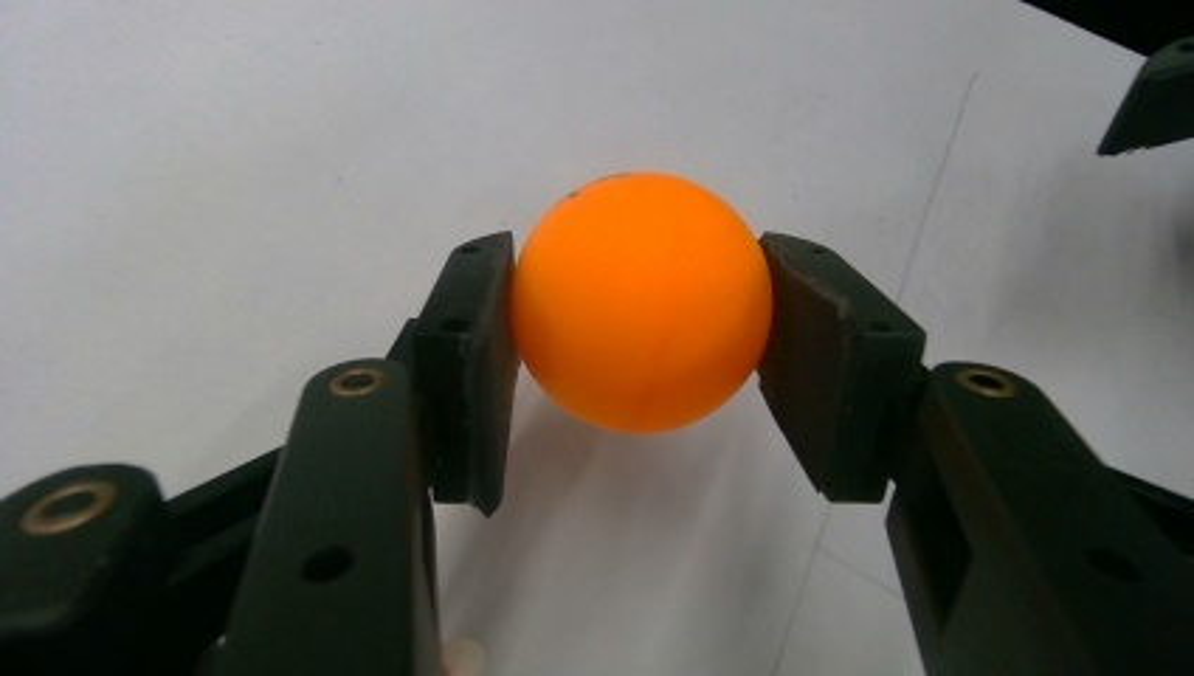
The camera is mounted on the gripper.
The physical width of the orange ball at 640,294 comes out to 4cm.
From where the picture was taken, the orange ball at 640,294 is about 9cm away.
